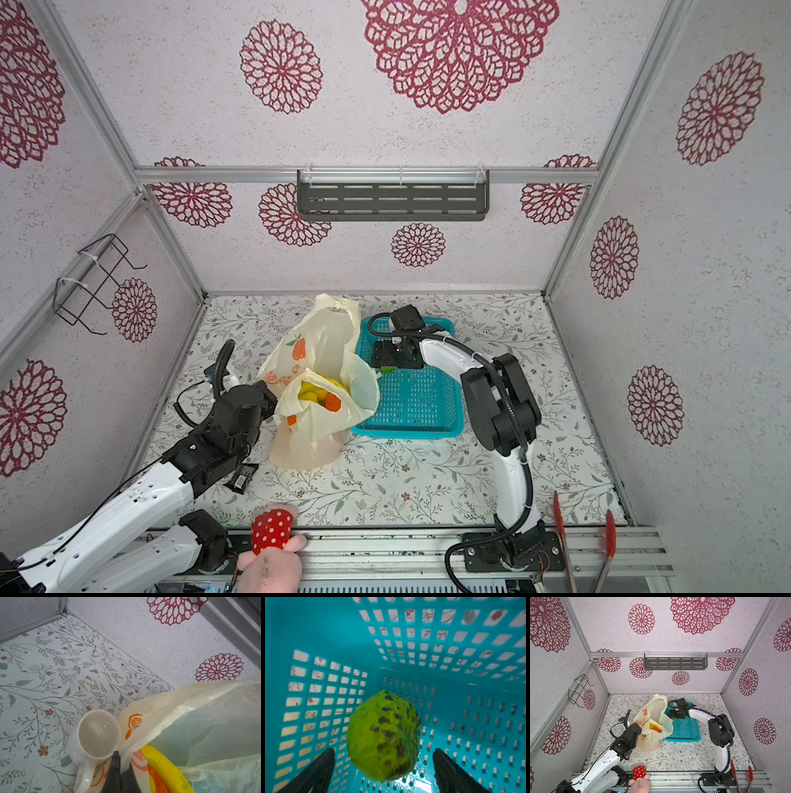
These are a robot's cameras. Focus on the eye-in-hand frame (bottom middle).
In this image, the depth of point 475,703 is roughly 4.9 inches.
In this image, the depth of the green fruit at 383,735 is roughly 2.9 inches.
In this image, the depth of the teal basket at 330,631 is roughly 3.1 inches.
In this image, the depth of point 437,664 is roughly 4.4 inches.
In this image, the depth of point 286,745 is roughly 3.0 inches.
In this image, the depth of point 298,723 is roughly 3.1 inches.
